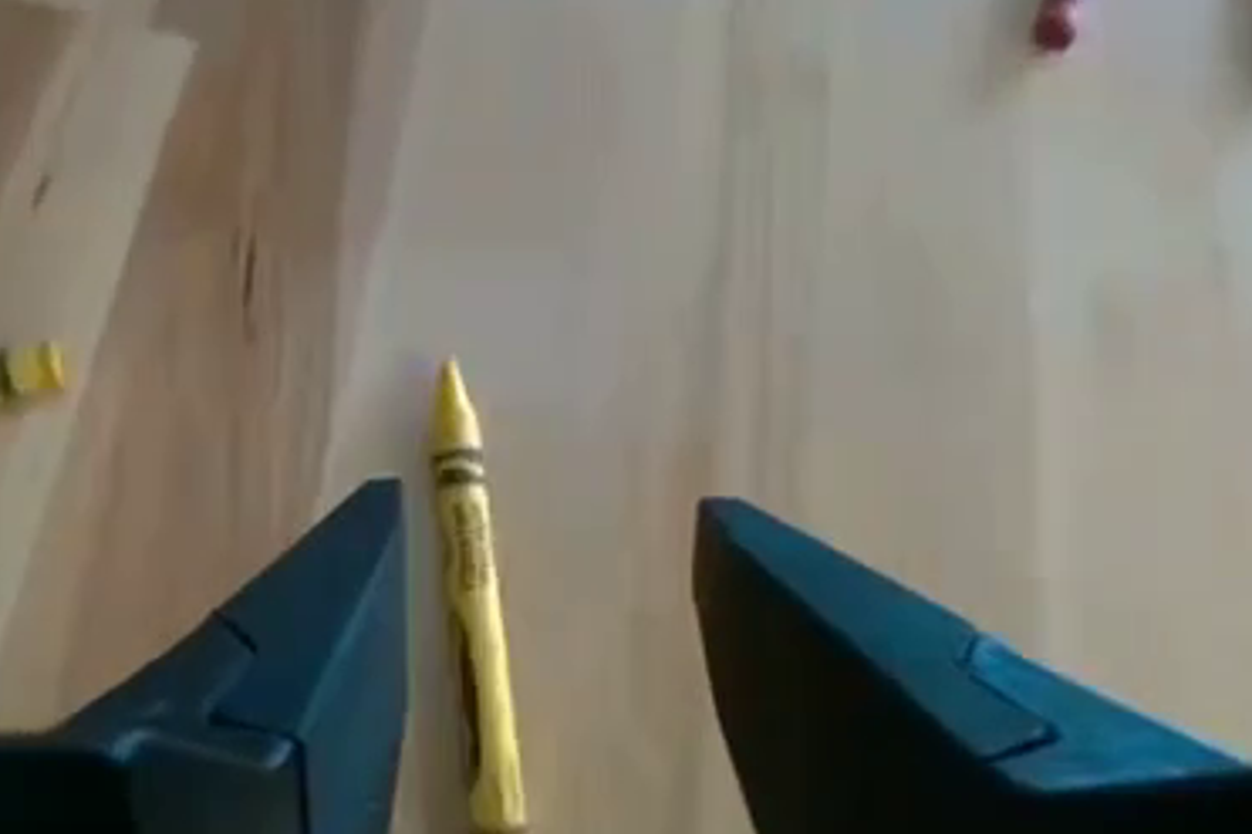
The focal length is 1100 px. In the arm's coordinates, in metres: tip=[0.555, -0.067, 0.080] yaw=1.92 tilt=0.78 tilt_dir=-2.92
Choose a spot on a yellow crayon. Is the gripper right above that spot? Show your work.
Yellow crayon: at (474, 629)
Where the gripper would land: (477, 655)
Error right in the image ≈ -0.001 m
Error up in the image ≈ 0.004 m
Image right, in the arm's axes = (cos(yaw), sin(yaw)) = (cos(1.92), sin(1.92)) = (-0.342, 0.940)
Image up, in the arm's axes = (-sin(yaw), cos(yaw)) = (-0.940, -0.342)
Move = error right × image right + error up × image up = -0.001 × (-0.342, 0.940) + 0.004 × (-0.940, -0.342) = (-0.003, -0.002) m
New position = tip + move = (0.555, -0.067) + (-0.003, -0.002) = (0.552, -0.069) m
Length of the move = √((-0.003)² + (-0.002)²) = 0.004 m
Lined up (within 0.02 m)? 0.004 < 0.02, so yes
